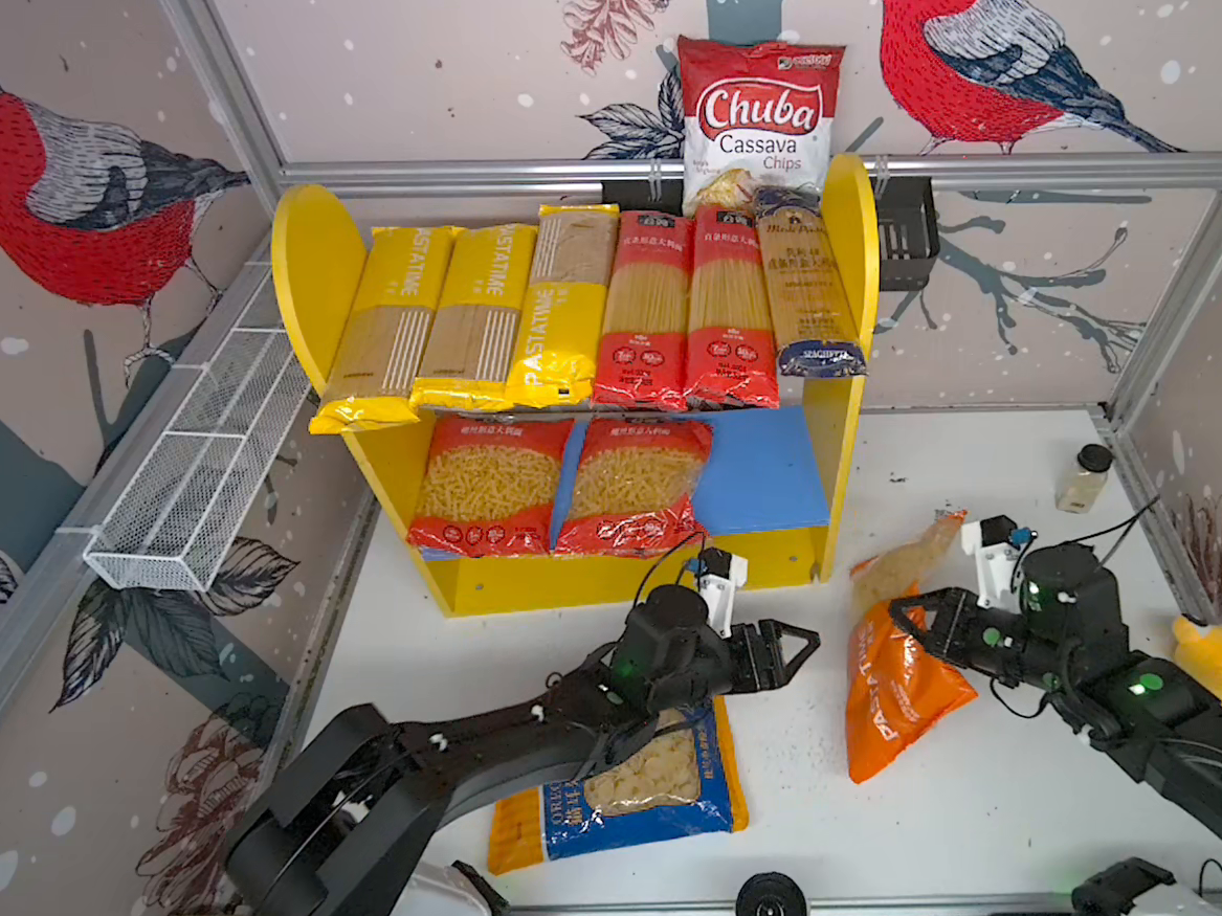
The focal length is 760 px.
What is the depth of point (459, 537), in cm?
87.5
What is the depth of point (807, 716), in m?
0.913
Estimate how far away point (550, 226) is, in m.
0.827
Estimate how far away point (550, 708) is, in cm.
60.2
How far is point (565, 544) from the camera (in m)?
0.872
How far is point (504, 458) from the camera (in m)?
0.929
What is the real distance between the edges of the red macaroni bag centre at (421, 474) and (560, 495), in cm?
17.0
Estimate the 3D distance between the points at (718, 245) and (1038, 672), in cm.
51.0
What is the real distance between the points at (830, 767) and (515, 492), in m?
0.487
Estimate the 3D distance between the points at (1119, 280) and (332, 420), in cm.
103.1
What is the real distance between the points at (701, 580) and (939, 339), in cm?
63.3
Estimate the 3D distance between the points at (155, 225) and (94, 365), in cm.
17.6
